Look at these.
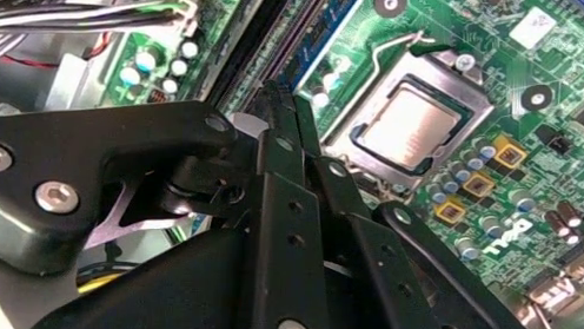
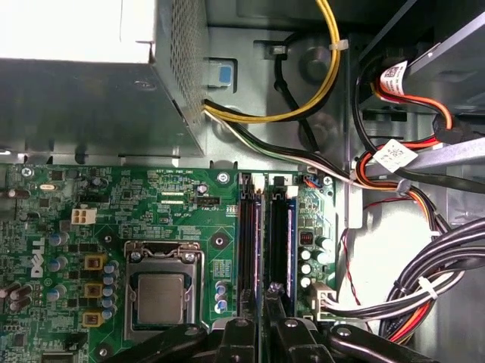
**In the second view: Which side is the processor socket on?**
left

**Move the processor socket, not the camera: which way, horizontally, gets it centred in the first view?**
left

